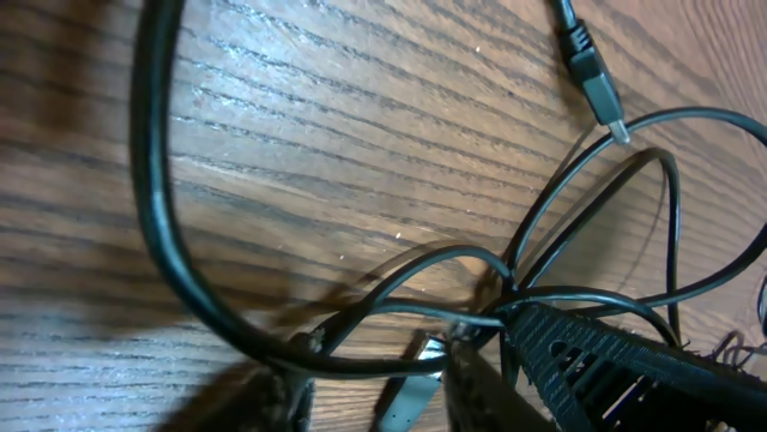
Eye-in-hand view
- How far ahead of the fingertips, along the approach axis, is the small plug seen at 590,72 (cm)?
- ~6.9 cm
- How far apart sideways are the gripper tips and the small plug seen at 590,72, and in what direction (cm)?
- right by 7.1 cm
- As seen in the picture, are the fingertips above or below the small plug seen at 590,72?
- below
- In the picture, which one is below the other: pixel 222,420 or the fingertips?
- pixel 222,420
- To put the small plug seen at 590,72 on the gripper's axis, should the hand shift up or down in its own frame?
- up
